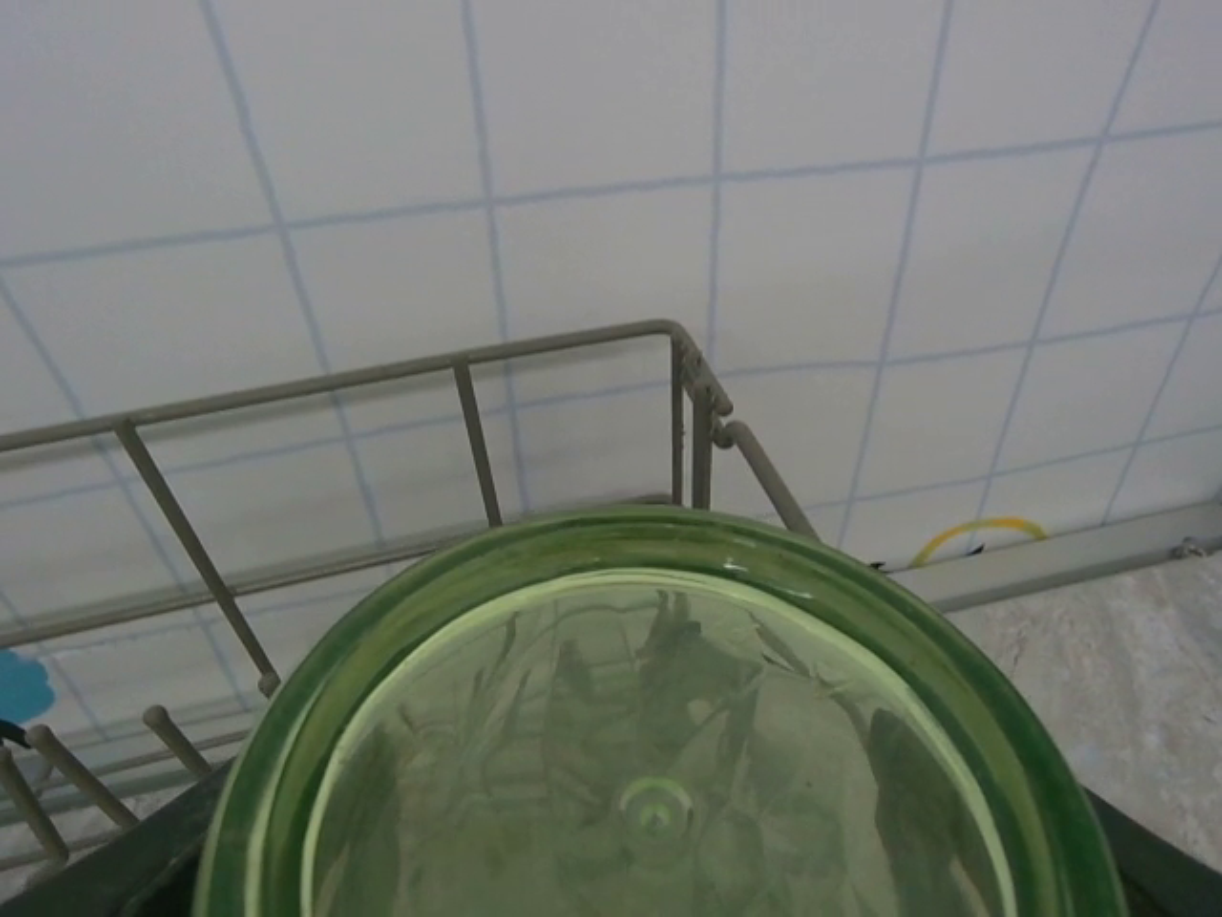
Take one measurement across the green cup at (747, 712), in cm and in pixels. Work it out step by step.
Actual span ≈ 7.9 cm
Edges: (266, 712), (1032, 712)
Span in the image = 1032 - 266 = 766 px
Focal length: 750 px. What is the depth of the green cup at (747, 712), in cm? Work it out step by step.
Depth = focal length * actual span / span in the image = 750 * 7.9 / 766 = 7.7 cm
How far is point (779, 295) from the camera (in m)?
0.269
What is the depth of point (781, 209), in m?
0.249
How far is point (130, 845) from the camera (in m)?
0.066
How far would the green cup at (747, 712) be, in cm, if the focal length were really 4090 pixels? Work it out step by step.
Depth = focal length * actual span / span in the image = 4090 * 7.9 / 766 = 42.2 cm
